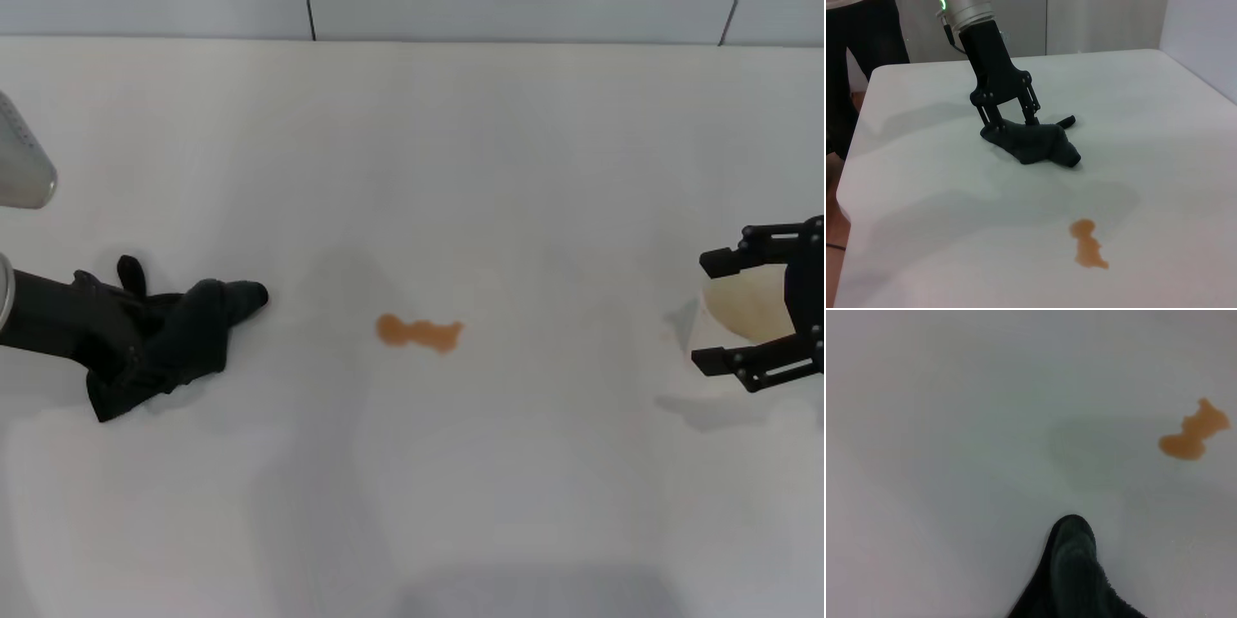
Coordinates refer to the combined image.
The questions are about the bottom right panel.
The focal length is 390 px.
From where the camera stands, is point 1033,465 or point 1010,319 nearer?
point 1033,465

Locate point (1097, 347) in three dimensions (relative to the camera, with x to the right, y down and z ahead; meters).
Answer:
(0.060, -0.100, 0.332)

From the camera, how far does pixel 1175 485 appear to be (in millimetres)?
261

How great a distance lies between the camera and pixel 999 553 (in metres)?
0.229

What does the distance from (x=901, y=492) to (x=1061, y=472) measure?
0.341ft

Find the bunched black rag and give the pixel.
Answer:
(1074, 572)

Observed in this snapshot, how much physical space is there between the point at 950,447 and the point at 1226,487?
186 millimetres

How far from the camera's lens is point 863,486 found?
0.249m

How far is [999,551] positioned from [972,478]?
0.053 meters

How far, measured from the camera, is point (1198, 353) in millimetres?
333

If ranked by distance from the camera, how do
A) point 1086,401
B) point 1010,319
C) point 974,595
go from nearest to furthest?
1. point 974,595
2. point 1086,401
3. point 1010,319

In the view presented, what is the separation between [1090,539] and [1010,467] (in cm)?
7.3

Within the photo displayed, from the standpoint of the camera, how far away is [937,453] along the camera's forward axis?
0.871 ft

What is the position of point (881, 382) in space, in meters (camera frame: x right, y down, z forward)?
(-0.110, -0.063, 0.299)

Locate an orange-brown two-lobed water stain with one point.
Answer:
[1195, 432]

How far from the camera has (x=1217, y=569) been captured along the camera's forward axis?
0.754 ft

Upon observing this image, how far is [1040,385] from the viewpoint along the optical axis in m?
0.305

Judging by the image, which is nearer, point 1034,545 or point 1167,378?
point 1034,545

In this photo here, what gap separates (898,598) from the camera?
8.38 inches
